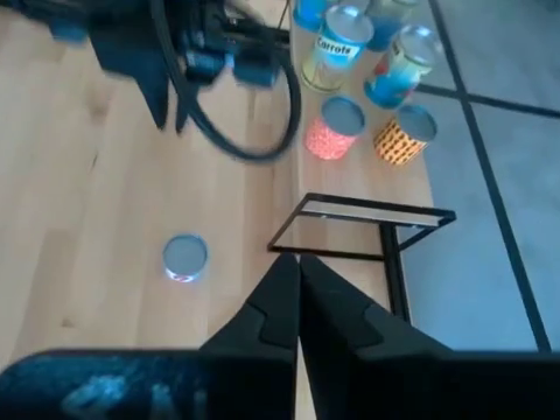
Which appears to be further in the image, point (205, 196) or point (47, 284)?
point (205, 196)

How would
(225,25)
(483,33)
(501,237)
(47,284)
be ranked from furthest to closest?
(483,33)
(501,237)
(47,284)
(225,25)

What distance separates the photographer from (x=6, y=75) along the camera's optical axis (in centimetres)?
58.3

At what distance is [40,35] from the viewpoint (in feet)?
2.082

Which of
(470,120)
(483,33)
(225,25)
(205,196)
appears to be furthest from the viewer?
(483,33)

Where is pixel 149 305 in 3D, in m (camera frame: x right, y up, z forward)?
(-0.179, -0.130, 0.506)

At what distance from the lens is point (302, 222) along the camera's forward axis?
634mm

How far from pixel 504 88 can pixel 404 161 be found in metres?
2.393

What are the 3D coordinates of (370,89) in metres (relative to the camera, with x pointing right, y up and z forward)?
(0.136, 0.184, 0.582)

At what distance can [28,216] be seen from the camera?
1.653ft

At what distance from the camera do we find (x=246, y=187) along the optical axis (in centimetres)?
63.0

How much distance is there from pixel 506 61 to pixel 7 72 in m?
2.933

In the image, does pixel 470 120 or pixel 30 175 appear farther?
pixel 470 120

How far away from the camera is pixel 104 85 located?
63.1 cm

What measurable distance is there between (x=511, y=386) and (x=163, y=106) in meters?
0.346

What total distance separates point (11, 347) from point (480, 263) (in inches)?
73.32

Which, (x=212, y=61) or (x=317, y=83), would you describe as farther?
(x=317, y=83)

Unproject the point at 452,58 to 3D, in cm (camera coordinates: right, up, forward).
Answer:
(108.3, 95.7, 244.5)

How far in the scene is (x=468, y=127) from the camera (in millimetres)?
2199

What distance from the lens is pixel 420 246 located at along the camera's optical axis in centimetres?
174.3

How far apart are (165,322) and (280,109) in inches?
17.41

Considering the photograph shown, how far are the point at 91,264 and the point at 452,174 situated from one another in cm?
189.9

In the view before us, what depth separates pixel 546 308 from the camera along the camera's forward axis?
71.73 inches
